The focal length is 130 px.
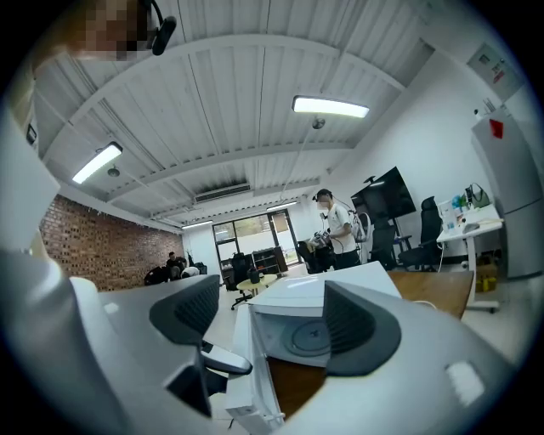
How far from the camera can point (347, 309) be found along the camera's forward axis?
0.165ft

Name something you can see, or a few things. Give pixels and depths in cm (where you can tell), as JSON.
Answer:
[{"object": "microwave", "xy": [331, 293], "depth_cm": 6.6}, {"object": "door", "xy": [252, 374]}]

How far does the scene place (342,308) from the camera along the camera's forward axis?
5.4 cm

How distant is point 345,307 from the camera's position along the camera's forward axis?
0.052 m
